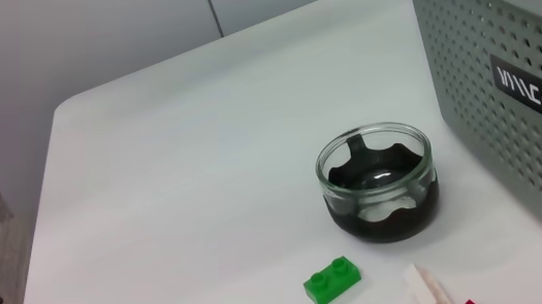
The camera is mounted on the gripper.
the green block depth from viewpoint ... 15 inches
